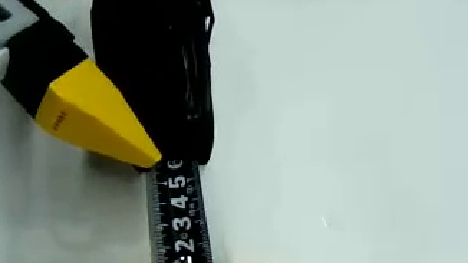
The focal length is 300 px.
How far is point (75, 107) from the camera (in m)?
0.093
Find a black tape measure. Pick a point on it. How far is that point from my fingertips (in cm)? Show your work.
Where the fingertips would meet: pixel (200, 261), depth ~ 12.5 cm
Black tape measure: pixel (178, 229), depth ~ 12.5 cm
Forward = object depth - fingertip depth = 12.5 - 12.5 = 0.0 cm
Right of the fingertips ~ -0.9 cm
Down from the fingertips ~ -1.6 cm
Distance = sqrt(forward**2 + right**2 + down**2) = sqrt(0.0**2 + (-0.9)**2 + (-1.6)**2) = 1.8 cm
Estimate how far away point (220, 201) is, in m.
0.146
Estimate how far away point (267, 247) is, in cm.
13.2
